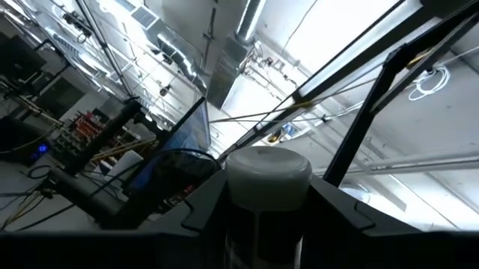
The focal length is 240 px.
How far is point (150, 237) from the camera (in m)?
0.035
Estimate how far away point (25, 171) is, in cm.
386.0
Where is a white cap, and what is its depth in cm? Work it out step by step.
Location: (268, 171)
Edges: (227, 179), (310, 179)
Apparent size = 310 - 227 = 83 px
True size ≈ 3.0 cm
Depth = focal length · true size / apparent size = 240 · 3.0 / 83 = 8.7 cm
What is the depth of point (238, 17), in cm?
250.9
